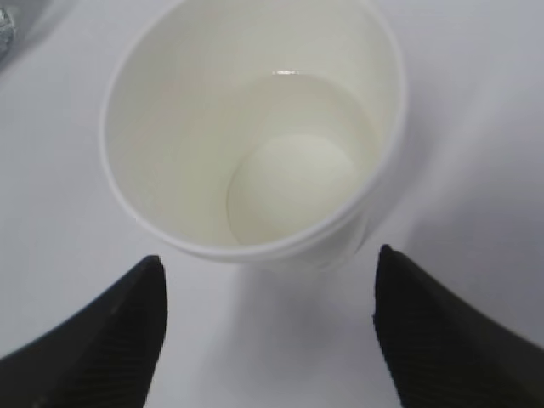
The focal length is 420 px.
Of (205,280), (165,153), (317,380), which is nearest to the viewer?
(165,153)

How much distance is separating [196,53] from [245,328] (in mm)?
107

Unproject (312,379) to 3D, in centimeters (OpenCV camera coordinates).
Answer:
(1.4, 7.2, 15.8)

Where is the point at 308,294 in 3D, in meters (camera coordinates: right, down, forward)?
(0.014, 0.043, 0.170)

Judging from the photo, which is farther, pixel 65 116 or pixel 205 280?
pixel 65 116

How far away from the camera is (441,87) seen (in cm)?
19.3

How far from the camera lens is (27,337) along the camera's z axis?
7.42 inches

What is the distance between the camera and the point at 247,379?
16.2 centimetres

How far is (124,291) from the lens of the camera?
3.66 inches

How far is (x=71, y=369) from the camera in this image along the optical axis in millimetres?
68

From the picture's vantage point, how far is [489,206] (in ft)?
0.553

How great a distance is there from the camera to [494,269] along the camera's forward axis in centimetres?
15.9

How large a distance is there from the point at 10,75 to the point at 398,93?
22.8 centimetres

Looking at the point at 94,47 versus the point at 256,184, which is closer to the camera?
the point at 256,184

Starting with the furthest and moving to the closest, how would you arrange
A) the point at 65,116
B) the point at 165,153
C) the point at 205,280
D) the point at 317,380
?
1. the point at 65,116
2. the point at 205,280
3. the point at 317,380
4. the point at 165,153

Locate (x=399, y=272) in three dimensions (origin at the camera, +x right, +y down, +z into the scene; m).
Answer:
(0.032, 0.021, 0.106)

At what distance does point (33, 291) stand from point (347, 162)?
0.157 metres

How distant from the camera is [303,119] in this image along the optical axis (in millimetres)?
195

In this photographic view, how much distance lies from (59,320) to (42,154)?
0.301 feet

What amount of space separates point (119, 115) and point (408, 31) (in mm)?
154

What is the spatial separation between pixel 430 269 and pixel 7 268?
19.5 cm

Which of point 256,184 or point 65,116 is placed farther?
point 65,116

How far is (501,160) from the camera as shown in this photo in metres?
0.174
